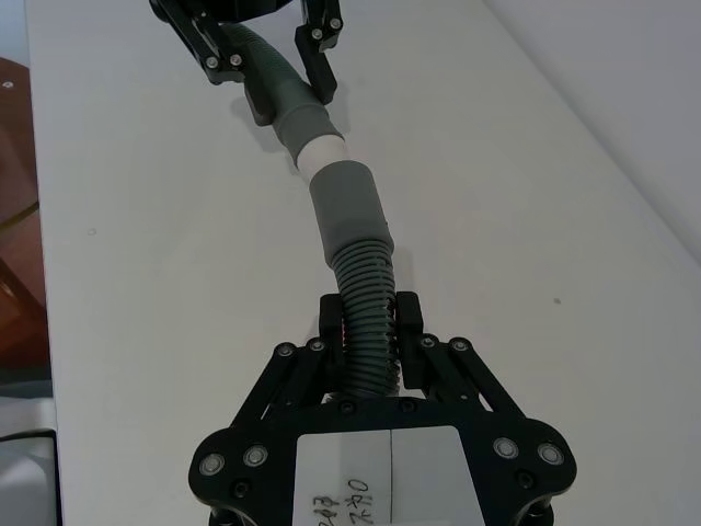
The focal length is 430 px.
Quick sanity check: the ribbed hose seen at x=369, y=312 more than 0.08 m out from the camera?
Yes
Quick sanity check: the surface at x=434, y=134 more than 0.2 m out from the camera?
Yes
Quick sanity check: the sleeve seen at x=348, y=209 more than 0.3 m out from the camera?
No
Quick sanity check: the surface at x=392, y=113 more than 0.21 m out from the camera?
Yes
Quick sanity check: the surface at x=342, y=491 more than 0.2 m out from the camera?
No
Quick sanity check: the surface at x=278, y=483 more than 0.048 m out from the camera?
Yes
